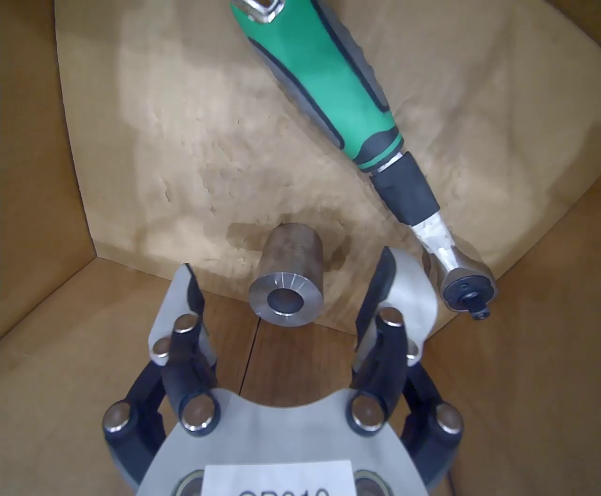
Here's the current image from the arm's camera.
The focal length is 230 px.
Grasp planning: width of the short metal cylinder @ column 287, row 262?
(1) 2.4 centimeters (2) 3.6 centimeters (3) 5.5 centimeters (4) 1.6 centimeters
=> 2
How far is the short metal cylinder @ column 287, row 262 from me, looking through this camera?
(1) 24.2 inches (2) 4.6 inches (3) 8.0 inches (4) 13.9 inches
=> 2
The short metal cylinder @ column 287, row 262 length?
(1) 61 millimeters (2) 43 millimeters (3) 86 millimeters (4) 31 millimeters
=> 1
